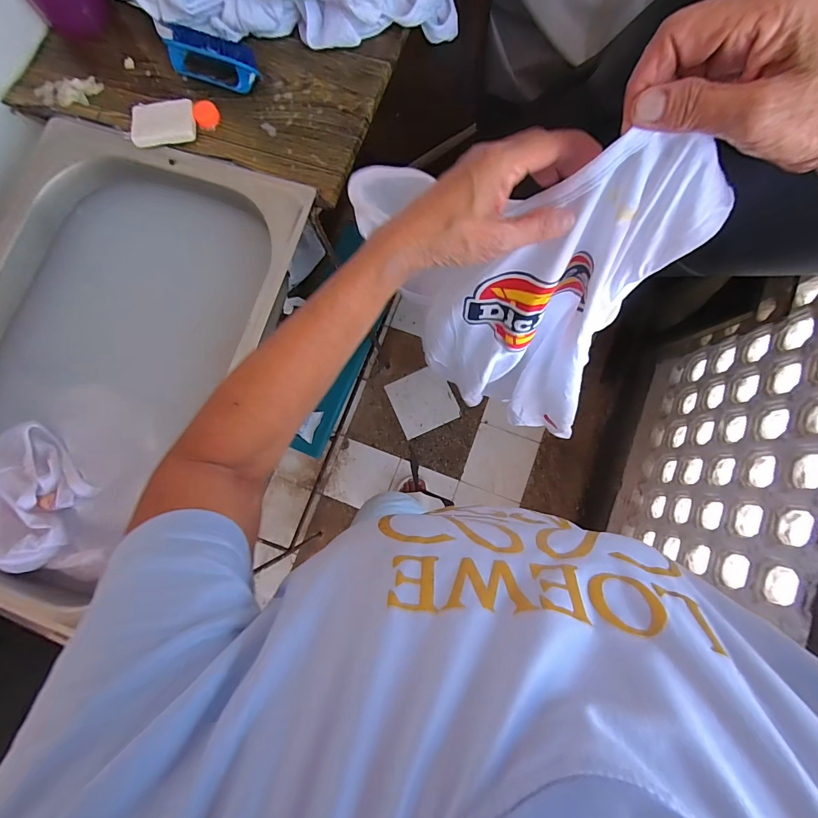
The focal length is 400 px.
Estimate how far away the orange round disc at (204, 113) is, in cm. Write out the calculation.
Edge pixels: (206, 100), (206, 130)
True size across the view ≈ 4.1 cm
Size in pixels = 130 − 100 = 30 px
Depth = focal length × true size / size in pixels = 400 × 4.1 / 30 = 54.7 cm
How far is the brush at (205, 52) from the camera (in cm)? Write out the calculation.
Edge pixels: (164, 45), (259, 74)
True size across the view ≈ 12.9 cm
Size in pixels = √((259 − 164)² + (74 − 45)²) = 99 px
Depth = focal length × true size / size in pixels = 400 × 12.9 / 99 = 52.1 cm
